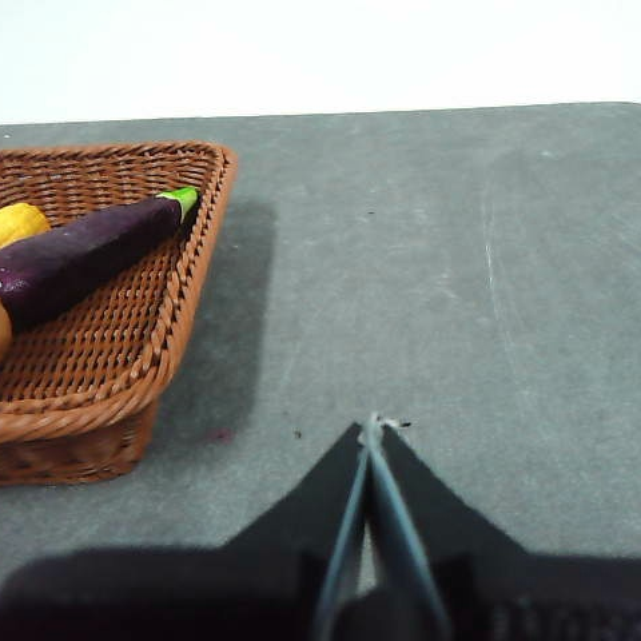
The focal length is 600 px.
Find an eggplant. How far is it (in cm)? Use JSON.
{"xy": [40, 274], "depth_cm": 31.5}
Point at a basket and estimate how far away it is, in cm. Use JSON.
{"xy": [64, 413], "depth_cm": 21.4}
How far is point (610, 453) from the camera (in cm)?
28.0
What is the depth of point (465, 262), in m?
0.424
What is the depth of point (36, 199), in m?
0.430
